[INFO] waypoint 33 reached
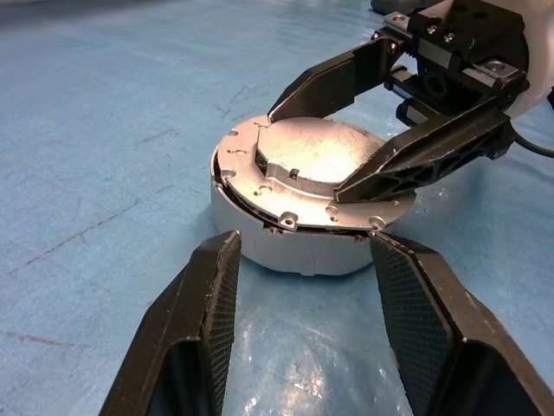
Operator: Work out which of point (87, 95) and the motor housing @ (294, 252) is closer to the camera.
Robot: the motor housing @ (294, 252)
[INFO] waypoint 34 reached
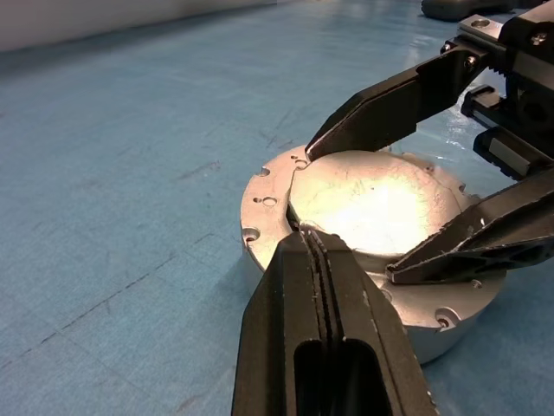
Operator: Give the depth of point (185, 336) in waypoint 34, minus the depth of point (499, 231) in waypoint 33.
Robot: -7.0 cm
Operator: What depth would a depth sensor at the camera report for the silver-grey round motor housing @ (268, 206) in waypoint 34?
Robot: 12.6 cm
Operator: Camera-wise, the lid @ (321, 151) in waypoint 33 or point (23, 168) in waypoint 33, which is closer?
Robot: the lid @ (321, 151) in waypoint 33
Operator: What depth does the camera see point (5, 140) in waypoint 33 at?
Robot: 21.4 cm
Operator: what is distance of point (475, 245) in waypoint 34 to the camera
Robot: 9.3 cm
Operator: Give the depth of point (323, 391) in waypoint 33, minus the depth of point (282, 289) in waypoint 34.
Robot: 5.2 cm
